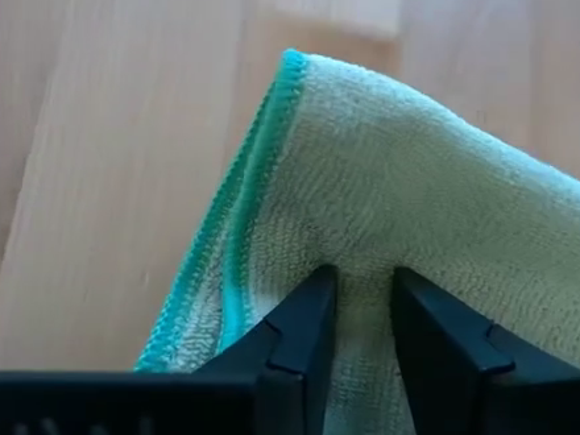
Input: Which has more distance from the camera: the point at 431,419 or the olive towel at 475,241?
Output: olive towel at 475,241
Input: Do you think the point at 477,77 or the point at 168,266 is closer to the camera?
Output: point at 168,266
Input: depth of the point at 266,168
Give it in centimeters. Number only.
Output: 10.0
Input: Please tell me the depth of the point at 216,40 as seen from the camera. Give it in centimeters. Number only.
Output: 11.0
